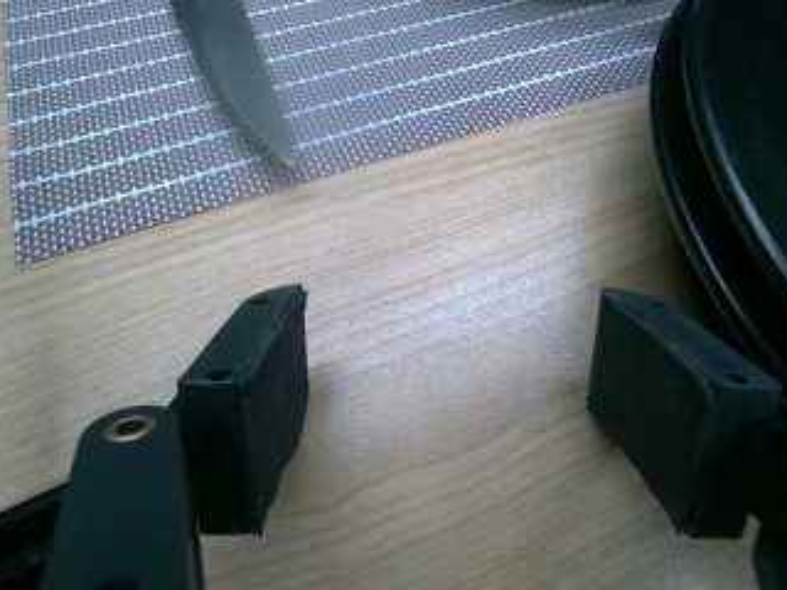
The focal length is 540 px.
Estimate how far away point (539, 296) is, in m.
0.119
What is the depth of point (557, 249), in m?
0.125
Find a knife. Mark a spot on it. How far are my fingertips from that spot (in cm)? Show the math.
Where the fingertips would meet: at (445, 331), depth ≈ 11.4 cm
Knife: at (229, 47), depth ≈ 15.5 cm
Ahead = object depth − fingertip depth = 15.5 − 11.4 = 4.1 cm
Right of the fingertips ≈ -5.9 cm
Down from the fingertips ≈ -8.0 cm
Distance = √(ahead² + right² + down²) = √(4.1² + (-5.9)² + (-8.0)²) = 10.8 cm
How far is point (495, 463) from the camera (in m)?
0.100
